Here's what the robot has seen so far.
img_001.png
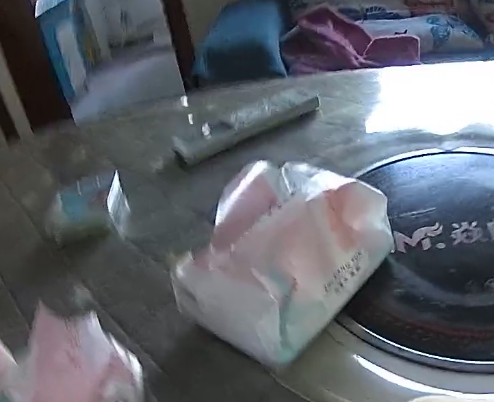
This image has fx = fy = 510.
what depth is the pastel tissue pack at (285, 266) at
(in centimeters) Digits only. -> 24.5
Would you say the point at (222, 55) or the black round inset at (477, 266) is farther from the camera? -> point at (222, 55)
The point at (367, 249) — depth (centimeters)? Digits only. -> 27.5
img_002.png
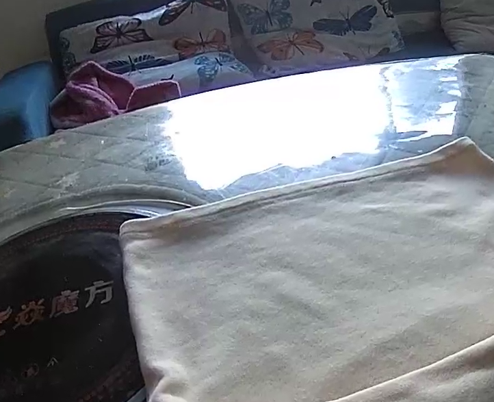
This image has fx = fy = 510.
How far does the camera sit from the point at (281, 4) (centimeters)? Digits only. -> 175.1
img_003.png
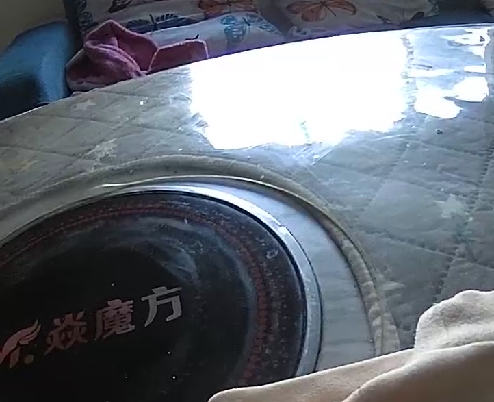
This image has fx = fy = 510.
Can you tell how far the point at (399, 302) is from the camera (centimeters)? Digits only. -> 20.8
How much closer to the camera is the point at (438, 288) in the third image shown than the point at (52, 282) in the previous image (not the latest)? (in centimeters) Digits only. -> 12.0
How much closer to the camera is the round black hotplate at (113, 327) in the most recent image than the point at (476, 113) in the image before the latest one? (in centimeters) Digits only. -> 24.6
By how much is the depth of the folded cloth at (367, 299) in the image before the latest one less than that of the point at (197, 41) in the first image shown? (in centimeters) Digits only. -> 174.3
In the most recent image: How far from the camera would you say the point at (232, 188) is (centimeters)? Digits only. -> 30.9
